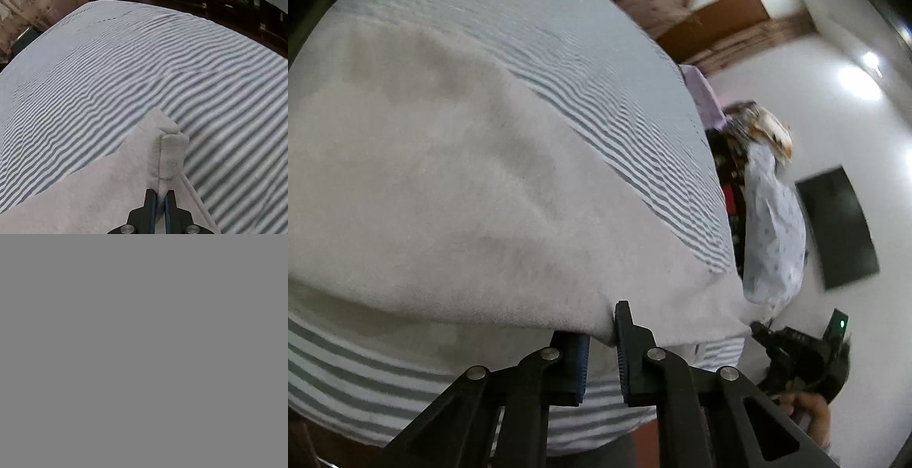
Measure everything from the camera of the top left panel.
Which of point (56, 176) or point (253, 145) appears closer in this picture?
point (253, 145)

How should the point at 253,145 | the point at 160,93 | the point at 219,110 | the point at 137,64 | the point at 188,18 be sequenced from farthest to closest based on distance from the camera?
the point at 188,18 > the point at 137,64 > the point at 160,93 > the point at 219,110 > the point at 253,145

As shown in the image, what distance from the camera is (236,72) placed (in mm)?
272

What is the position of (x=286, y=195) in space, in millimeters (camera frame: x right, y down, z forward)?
(167, 85, 142)

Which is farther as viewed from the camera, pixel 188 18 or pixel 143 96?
pixel 188 18

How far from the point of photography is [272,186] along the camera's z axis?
6.08 inches

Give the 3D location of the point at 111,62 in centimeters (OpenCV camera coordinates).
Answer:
(-7.6, -13.0, 39.6)

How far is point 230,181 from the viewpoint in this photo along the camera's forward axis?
176mm

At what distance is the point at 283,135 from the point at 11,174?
0.51 m

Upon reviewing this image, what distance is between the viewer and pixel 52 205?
218 mm

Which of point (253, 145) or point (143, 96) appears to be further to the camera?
point (143, 96)

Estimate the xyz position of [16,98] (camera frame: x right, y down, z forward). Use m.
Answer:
(-0.450, -0.088, 0.506)

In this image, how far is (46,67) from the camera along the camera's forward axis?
0.54 meters

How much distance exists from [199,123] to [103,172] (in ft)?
0.48

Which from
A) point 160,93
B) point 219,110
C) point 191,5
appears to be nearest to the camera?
point 219,110

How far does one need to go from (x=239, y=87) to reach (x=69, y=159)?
0.30 metres

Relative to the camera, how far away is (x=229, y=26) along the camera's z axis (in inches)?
44.40

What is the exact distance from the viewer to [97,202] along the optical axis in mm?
200

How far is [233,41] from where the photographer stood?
332 millimetres

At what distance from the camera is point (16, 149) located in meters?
0.34

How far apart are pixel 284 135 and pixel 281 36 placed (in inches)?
42.56

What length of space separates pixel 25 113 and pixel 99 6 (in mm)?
788

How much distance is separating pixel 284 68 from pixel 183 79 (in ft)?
0.66
